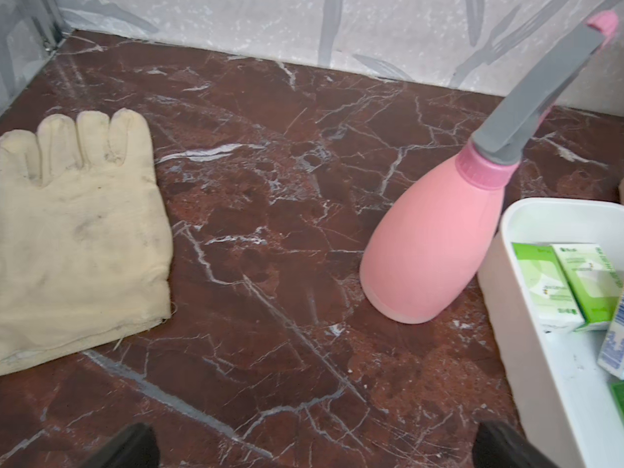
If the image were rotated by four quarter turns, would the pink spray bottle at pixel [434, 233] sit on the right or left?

right

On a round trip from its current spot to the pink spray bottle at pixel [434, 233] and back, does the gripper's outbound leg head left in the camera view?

no

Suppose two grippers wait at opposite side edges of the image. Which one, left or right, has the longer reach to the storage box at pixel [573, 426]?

left

